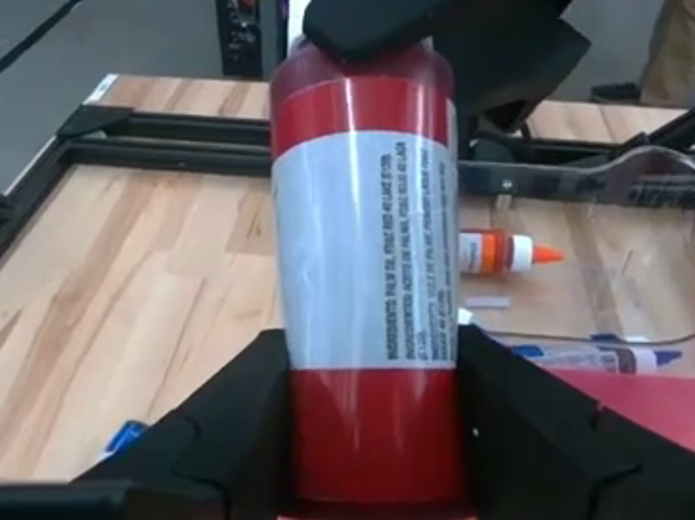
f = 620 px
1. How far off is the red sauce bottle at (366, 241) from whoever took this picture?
9.7 cm
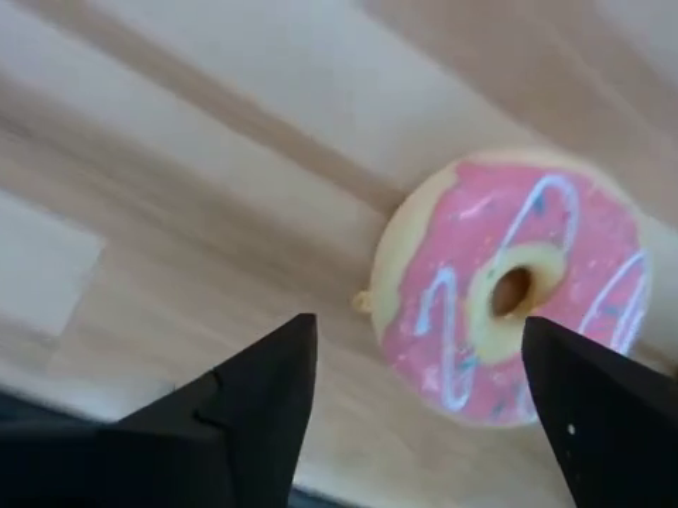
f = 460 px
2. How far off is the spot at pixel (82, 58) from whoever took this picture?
11.8 cm
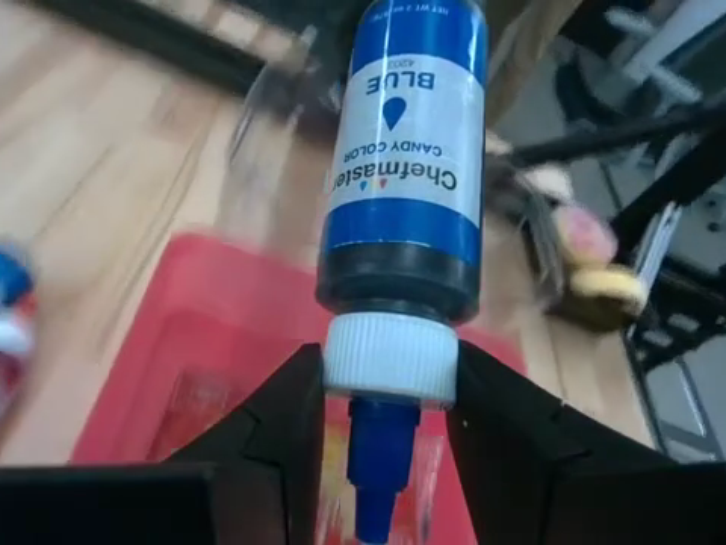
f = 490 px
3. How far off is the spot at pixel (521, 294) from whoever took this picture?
52.4 cm
